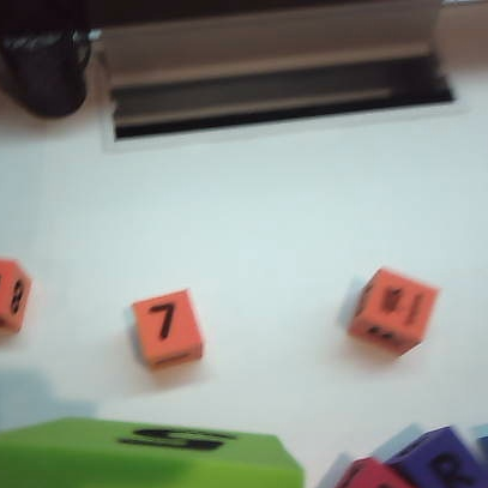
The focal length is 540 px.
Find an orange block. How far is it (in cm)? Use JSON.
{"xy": [166, 323], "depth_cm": 45.1}
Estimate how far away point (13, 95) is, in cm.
60.4
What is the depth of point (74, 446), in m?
0.077
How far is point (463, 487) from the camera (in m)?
0.402
